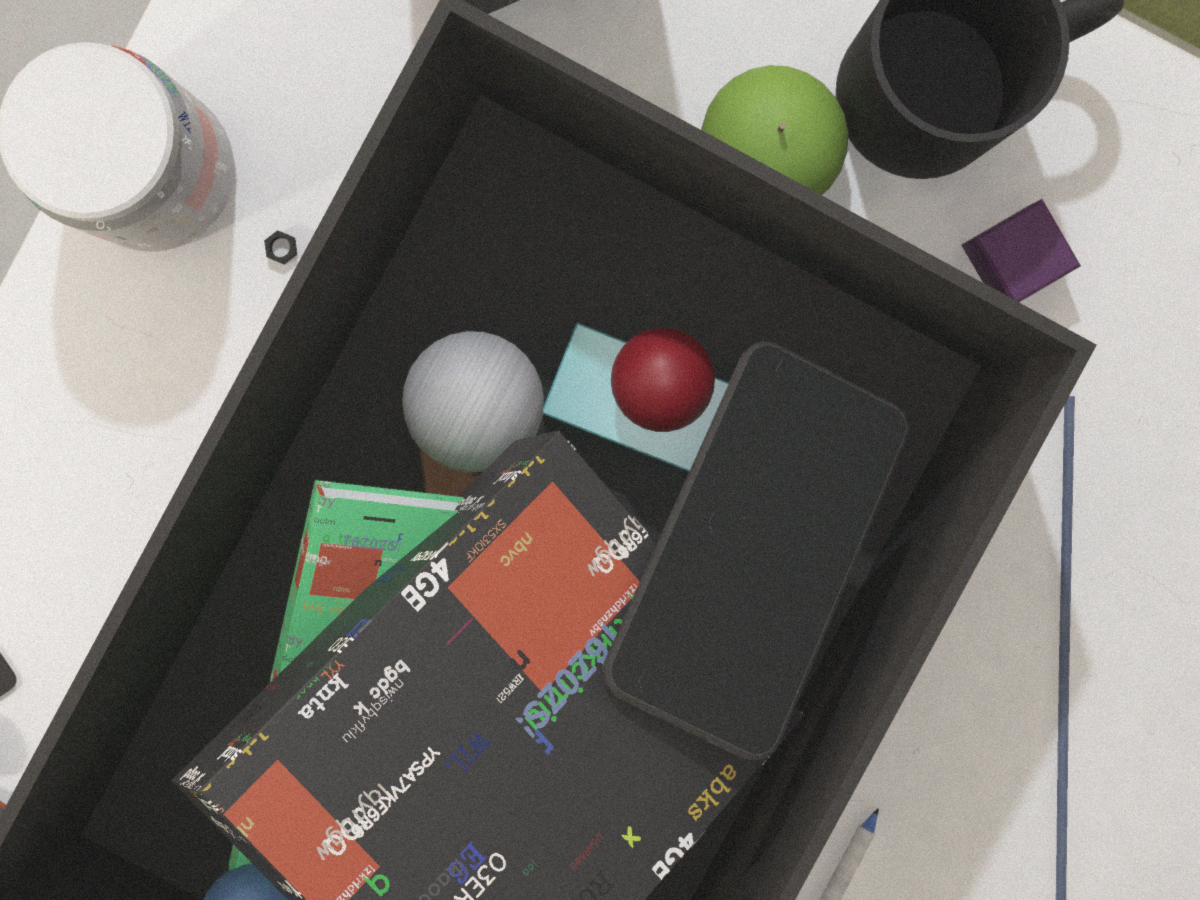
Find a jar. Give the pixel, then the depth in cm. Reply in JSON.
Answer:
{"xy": [115, 147], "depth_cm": 71.9}

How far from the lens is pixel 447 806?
25.80 inches

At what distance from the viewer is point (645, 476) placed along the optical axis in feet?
2.73

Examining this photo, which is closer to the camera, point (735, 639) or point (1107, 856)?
point (735, 639)

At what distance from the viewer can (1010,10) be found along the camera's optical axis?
30.44 inches

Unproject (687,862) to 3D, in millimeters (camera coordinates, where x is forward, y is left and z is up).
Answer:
(834, -39, -182)

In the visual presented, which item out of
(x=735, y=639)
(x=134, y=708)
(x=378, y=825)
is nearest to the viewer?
(x=378, y=825)

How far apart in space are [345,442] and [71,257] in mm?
146

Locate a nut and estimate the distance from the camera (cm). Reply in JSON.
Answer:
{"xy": [270, 243], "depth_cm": 82.7}

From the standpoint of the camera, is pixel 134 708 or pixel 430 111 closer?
pixel 430 111

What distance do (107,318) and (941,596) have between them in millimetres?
391

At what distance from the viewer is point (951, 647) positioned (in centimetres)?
83.6

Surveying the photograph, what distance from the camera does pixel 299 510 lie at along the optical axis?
0.83 metres

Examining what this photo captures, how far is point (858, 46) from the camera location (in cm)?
76.2

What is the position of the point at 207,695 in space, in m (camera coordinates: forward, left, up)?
(0.833, 0.173, -0.108)

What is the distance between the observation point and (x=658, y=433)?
80.0 cm

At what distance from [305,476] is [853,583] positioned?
245 mm

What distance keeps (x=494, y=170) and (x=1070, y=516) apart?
0.29 m

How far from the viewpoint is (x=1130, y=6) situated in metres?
1.71
